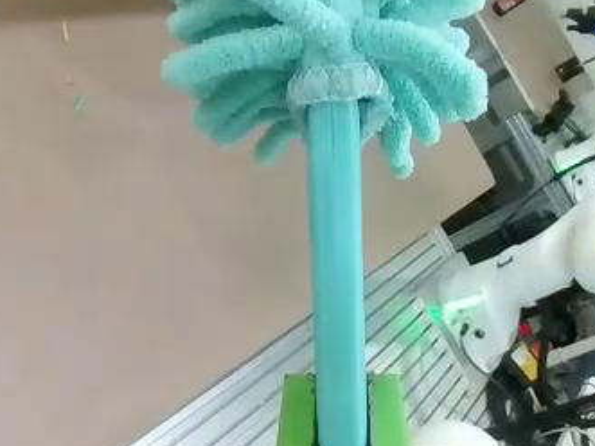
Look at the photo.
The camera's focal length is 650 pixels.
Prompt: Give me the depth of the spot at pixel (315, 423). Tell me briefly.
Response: Around 12.5 centimeters.

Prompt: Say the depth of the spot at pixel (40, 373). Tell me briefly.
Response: 52.8 centimeters from the camera.

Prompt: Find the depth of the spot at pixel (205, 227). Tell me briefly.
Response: Its depth is about 73.6 centimeters.

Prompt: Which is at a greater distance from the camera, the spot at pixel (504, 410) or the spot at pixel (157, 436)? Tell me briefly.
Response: My answer is the spot at pixel (504, 410).

